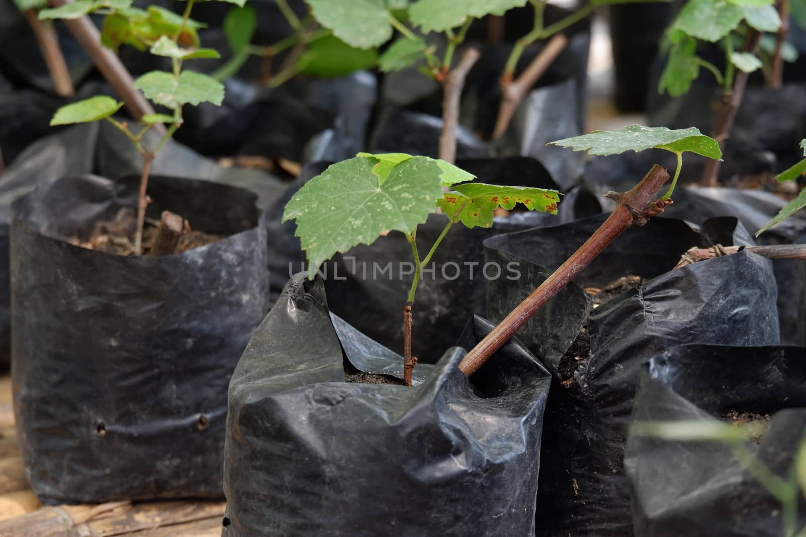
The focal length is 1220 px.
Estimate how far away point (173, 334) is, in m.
0.612
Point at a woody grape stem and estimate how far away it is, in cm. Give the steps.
Position in the image: (578, 261)
Endpoints: (462, 370), (668, 174)
Span in the image = √((668 − 462)² + (370 − 174)²) = 284 px
Real span ≈ 11.4 cm
Depth = focal length × real span / span in the image = 1220 × 11.4 / 284 = 49.0 cm
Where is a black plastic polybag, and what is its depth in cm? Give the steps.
Position in the image: (129, 339)
Endpoints: (100, 502), (155, 178)
Span in the image = √((155 − 100)² + (502 − 178)²) = 329 px
Real span ≈ 16.8 cm
Depth = focal length × real span / span in the image = 1220 × 16.8 / 329 = 62.3 cm
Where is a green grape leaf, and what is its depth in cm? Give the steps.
Position in the image: (644, 141)
Endpoints: (550, 142), (718, 144)
Span in the image = √((718 − 550)² + (144 − 142)²) = 168 px
Real span ≈ 6.3 cm
Depth = focal length × real span / span in the image = 1220 × 6.3 / 168 = 45.8 cm
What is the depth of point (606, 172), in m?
0.887
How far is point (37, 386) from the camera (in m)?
0.626
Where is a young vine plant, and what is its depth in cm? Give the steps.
Position in the image: (397, 209)
Endpoints: (283, 218), (558, 194)
Span in the image = √((558 − 283)² + (218 − 194)²) = 276 px
Real span ≈ 10.4 cm
Depth = focal length × real span / span in the image = 1220 × 10.4 / 276 = 46.0 cm
